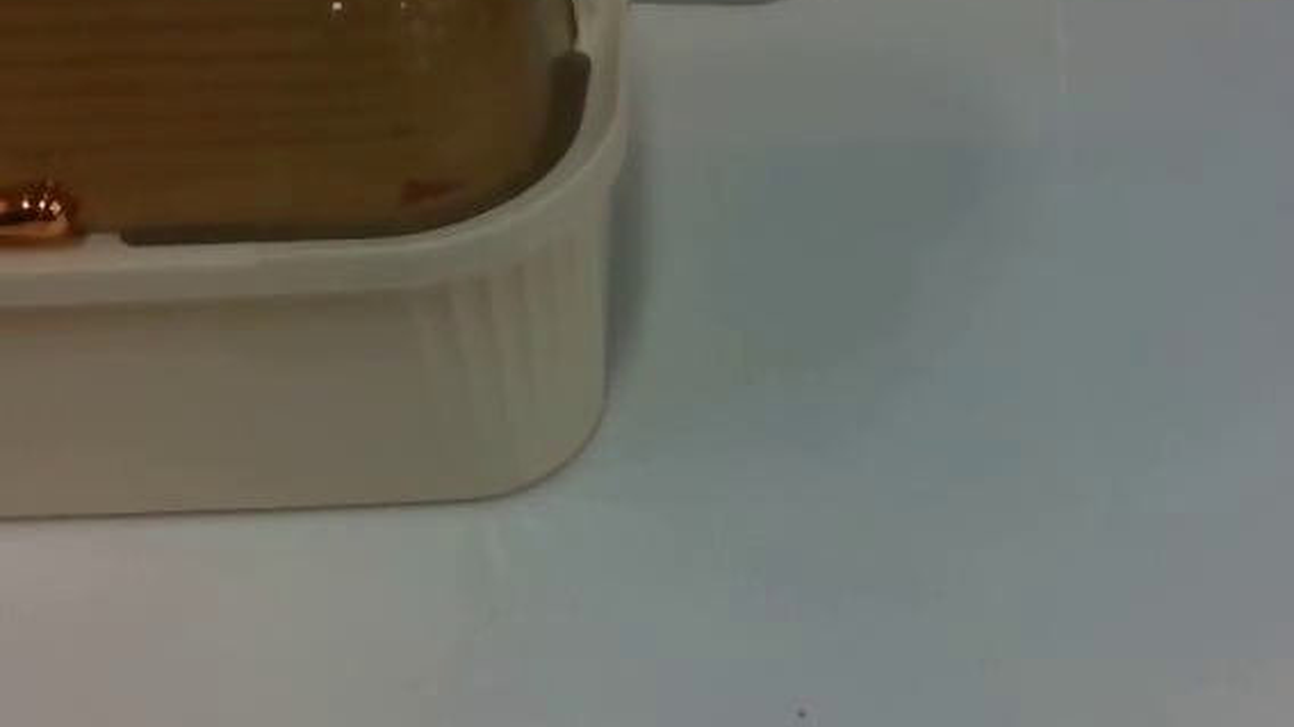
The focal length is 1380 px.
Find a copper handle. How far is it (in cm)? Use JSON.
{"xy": [37, 213], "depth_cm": 39.1}
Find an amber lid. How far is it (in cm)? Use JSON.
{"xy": [260, 83], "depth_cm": 38.1}
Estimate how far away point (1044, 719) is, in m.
0.443
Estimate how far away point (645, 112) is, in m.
0.667
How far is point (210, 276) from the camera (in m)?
0.395
